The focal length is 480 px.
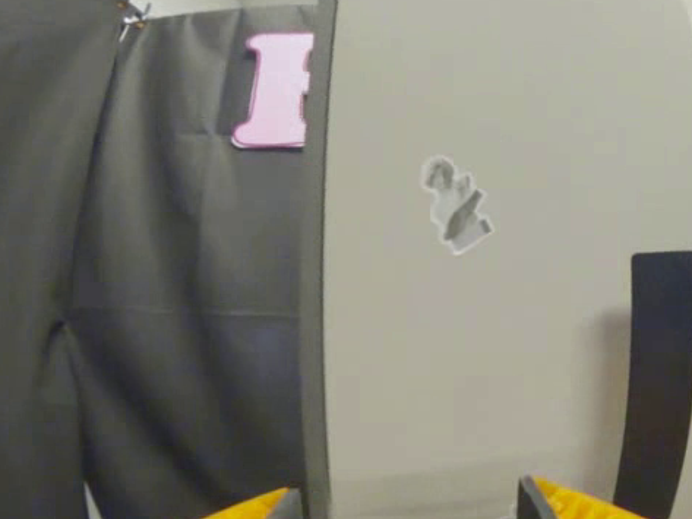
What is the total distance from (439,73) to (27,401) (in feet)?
2.808

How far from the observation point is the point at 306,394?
1.042 feet

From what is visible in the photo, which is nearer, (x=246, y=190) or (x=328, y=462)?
(x=328, y=462)

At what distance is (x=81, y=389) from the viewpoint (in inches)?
31.00

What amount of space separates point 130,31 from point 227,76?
0.349 metres

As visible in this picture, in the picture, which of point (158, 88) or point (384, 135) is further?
point (158, 88)

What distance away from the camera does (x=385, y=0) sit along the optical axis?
0.303 meters

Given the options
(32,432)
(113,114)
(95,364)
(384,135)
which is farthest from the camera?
(113,114)

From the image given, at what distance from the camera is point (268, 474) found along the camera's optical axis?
2.617 ft

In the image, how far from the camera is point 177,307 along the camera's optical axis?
0.831m

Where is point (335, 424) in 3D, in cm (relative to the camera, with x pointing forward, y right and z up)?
(30.2, -0.9, -12.8)

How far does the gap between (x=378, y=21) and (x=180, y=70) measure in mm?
806

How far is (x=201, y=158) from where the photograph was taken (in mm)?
897

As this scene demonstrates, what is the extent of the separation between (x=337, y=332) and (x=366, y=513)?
5.93 inches

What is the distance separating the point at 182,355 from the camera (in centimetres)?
81.6

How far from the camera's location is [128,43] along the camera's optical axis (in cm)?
95.8

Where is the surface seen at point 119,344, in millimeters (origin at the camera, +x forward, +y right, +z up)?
(810, -437, -182)

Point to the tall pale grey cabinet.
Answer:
(524, 307)
